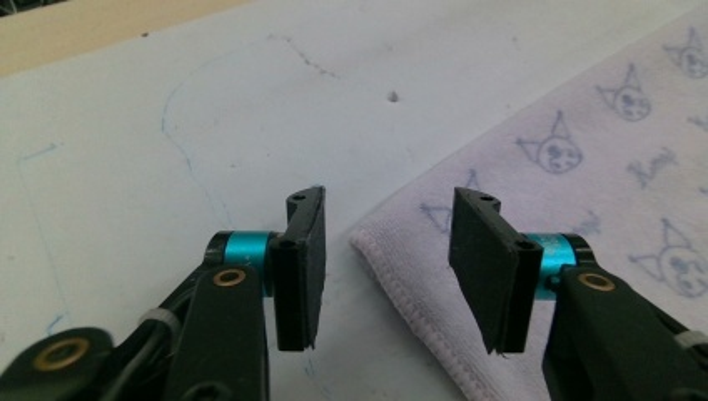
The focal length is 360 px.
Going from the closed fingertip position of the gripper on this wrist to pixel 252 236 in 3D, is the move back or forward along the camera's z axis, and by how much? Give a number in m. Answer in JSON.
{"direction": "back", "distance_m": 0.031}

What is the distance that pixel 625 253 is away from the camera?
0.14 meters

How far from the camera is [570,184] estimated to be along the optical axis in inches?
5.93

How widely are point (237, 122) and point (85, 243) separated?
70 mm

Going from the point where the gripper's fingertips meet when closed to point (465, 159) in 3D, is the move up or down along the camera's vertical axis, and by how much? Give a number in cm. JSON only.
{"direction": "up", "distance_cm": 2.5}

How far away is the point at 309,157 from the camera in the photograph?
14.6 centimetres

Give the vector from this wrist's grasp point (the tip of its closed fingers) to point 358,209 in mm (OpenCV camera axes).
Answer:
(-8, -4, 23)

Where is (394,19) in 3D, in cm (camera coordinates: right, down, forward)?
(2.2, -9.7, 19.4)

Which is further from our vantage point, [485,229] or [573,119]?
[573,119]

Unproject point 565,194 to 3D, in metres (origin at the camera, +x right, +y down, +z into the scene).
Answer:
(0.087, -0.002, 0.148)

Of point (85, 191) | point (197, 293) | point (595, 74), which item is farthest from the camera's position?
point (595, 74)

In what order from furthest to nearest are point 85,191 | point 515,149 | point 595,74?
point 595,74, point 515,149, point 85,191

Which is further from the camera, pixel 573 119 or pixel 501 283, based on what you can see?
pixel 573 119

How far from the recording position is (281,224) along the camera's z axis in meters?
0.13

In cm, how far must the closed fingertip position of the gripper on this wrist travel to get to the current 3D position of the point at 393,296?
2.5

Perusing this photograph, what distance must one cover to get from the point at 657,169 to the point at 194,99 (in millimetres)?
205

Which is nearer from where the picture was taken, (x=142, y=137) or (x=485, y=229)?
(x=485, y=229)

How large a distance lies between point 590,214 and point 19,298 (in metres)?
0.20

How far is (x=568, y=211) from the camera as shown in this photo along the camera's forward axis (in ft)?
0.47

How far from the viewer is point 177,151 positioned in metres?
0.14

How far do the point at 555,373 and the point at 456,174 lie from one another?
0.291ft

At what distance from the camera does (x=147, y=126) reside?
0.480 feet

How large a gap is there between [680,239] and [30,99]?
269mm

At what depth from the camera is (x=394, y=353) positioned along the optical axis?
0.11 metres

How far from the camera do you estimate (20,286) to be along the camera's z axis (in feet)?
0.37

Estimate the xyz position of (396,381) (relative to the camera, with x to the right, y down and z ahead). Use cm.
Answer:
(1.3, 5.5, 10.9)

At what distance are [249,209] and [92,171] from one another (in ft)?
0.20
